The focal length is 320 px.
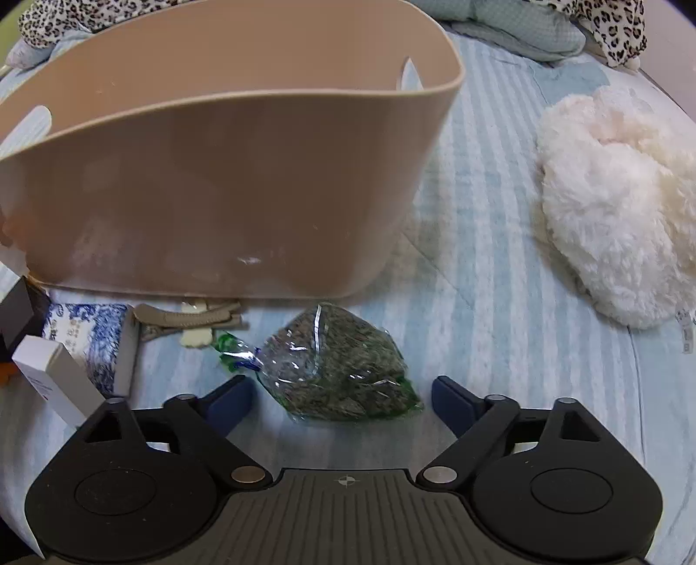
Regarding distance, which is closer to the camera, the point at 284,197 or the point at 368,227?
the point at 284,197

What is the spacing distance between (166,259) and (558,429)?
0.146 metres

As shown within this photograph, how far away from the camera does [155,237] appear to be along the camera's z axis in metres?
0.102

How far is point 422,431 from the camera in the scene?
0.143m

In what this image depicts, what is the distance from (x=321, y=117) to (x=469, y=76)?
15.30 inches

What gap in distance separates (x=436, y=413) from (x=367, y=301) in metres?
0.067

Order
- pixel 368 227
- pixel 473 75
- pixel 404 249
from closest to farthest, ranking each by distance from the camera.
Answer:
pixel 368 227 < pixel 404 249 < pixel 473 75

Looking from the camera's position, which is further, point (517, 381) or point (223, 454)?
point (517, 381)

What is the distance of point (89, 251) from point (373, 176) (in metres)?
0.122

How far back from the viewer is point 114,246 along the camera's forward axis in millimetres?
105

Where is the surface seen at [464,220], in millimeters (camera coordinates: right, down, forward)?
(76, -55, 197)

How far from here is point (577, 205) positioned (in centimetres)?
13.9

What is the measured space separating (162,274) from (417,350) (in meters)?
0.128

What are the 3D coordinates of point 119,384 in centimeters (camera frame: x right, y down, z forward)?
(-11.0, 3.8, 12.5)

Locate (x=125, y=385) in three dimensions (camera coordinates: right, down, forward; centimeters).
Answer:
(-11.0, 4.0, 13.0)

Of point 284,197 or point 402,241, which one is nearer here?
point 284,197

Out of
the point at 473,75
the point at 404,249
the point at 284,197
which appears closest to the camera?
the point at 284,197

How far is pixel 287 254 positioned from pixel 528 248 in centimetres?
16.4

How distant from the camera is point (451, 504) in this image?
49 mm

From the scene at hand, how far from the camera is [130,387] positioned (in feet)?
0.450

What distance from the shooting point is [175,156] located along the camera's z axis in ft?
0.224

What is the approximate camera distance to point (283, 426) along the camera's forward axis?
0.458 feet

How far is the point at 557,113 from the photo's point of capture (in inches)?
8.39
